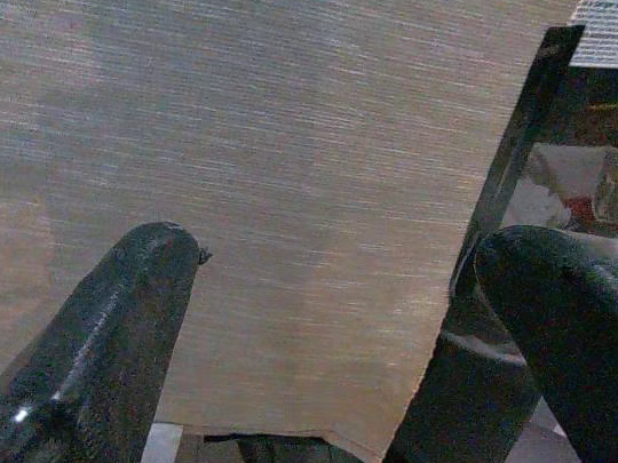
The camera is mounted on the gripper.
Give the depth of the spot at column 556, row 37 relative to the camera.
That's 178 mm.
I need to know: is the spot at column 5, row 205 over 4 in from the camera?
Yes
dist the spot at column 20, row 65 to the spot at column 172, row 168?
Approximately 67 mm.
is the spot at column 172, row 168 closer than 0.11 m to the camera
No
